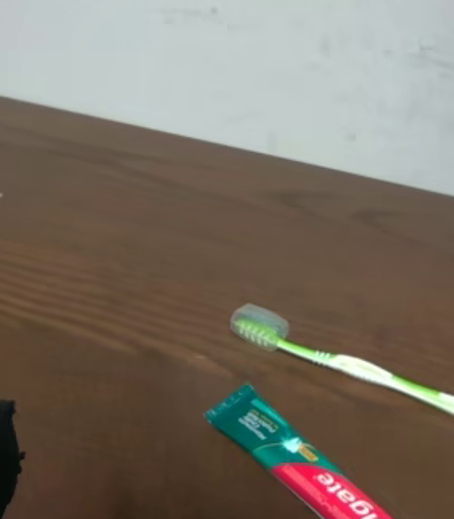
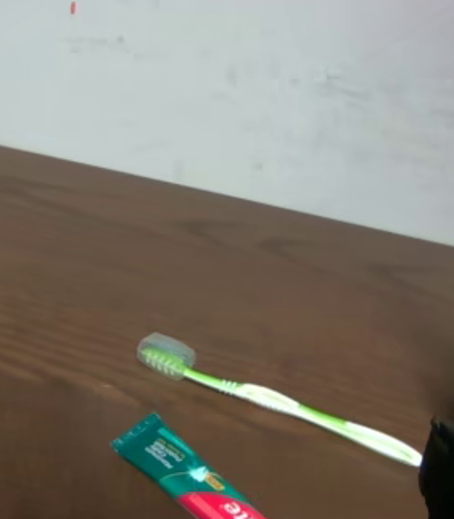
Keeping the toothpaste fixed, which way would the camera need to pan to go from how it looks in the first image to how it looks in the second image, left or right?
right
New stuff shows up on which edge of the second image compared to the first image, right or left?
right
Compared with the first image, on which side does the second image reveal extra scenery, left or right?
right
